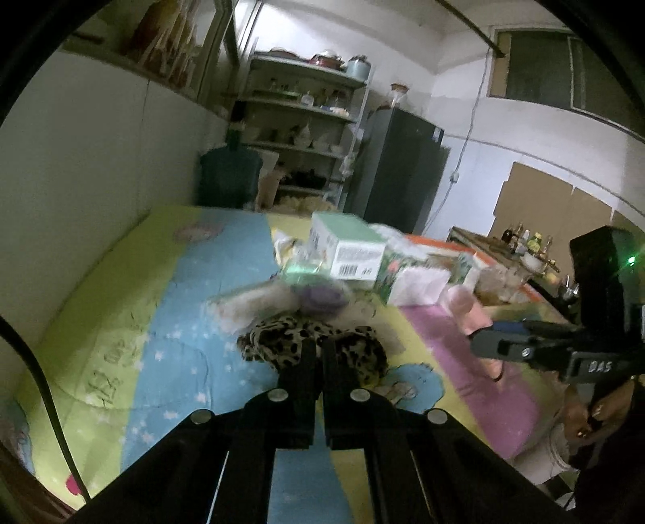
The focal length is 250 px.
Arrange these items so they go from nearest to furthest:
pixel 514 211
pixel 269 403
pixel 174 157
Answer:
pixel 269 403 → pixel 174 157 → pixel 514 211

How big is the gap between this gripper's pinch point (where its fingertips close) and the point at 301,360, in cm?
3.0

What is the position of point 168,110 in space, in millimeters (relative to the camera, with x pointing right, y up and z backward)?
(-332, 372, -363)

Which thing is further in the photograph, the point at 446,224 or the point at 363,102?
the point at 446,224

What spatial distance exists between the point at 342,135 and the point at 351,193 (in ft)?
1.914

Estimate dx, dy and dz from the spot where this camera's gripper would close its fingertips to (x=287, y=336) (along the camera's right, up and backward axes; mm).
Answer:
(-19, 3, -7)

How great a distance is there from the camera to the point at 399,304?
28.3 cm

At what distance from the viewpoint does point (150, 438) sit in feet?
0.324

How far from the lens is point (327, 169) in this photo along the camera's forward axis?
7.127ft

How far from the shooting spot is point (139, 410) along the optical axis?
0.111 meters

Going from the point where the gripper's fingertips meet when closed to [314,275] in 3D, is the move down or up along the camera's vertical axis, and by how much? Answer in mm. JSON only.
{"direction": "up", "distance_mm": 40}

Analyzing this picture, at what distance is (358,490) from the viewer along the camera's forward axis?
104 mm

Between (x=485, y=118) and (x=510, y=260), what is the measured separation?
4.579ft

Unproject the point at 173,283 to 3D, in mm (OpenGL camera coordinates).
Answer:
(-156, -3, -230)

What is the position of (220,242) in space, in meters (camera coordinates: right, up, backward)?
(-0.144, 0.055, -0.332)

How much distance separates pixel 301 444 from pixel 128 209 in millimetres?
432

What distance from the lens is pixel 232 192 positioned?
91.5cm

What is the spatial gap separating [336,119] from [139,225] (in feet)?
6.726

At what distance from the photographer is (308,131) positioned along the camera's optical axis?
1.737 m

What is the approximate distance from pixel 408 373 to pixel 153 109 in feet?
1.856

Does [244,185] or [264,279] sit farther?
[244,185]

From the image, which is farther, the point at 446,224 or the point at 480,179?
the point at 446,224

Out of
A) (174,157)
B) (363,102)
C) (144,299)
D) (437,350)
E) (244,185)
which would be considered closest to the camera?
(144,299)

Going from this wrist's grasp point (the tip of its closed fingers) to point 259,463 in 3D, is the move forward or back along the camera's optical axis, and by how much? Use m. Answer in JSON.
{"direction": "back", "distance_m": 0.081}

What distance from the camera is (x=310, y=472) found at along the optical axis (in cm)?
11.1

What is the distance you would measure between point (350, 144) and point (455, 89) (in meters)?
1.391

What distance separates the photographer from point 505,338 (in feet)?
0.401
